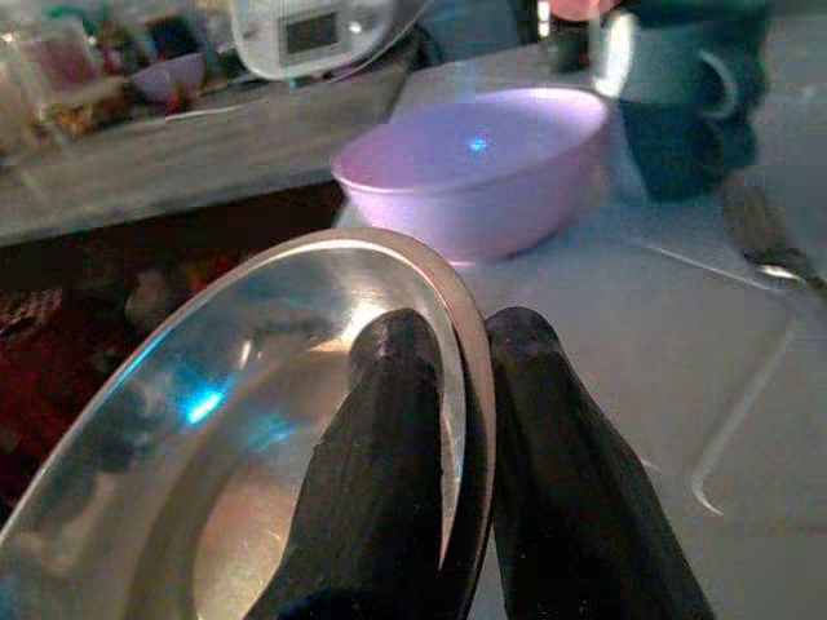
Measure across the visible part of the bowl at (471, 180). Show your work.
Real span ≈ 12.2 cm
Opposite edges: (360, 210), (603, 146)
Apparent span = √((603 - 360)² + (210 - 146)²) = 251 px
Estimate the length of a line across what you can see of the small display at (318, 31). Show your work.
Real span ≈ 8.3 cm
Opposite edges: (287, 40), (336, 27)
Apparent span = √((336 - 287)² + (40 - 27)²) = 51 px
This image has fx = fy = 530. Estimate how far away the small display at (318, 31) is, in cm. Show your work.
Distance from the camera = focal length · real span / apparent span = 530 · 8.3 / 51 = 86.3 cm
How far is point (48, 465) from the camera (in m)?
0.159
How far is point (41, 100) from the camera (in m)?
0.925
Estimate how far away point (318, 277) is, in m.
0.151
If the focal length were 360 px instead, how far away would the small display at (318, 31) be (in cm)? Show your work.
Distance from the camera = focal length · real span / apparent span = 360 · 8.3 / 51 = 58.6 cm
